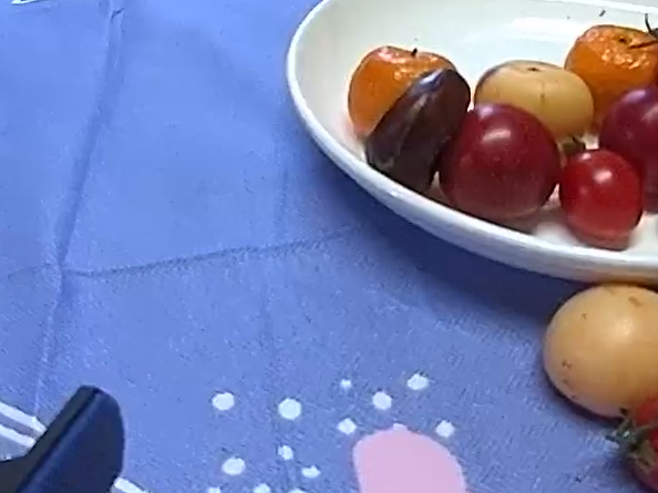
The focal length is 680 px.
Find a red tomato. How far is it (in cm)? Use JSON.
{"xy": [603, 189], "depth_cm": 21.8}
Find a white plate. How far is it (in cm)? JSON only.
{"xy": [485, 10], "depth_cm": 36.1}
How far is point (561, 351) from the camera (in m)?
0.18
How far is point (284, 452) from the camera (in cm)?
17.7
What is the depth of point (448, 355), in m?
0.20
